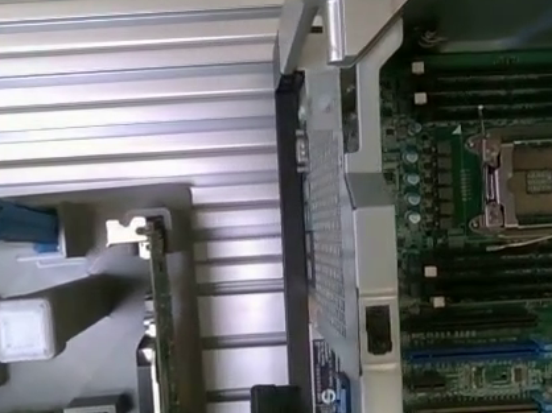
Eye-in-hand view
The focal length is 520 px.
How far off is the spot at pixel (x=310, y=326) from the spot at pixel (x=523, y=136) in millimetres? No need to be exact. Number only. 196
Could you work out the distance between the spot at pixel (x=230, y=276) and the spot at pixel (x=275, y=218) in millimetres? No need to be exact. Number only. 53
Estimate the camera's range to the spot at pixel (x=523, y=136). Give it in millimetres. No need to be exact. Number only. 373
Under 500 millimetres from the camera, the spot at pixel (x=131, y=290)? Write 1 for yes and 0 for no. 1
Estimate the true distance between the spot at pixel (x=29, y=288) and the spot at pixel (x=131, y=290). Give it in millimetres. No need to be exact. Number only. 73
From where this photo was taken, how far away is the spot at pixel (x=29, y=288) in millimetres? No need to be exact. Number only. 357
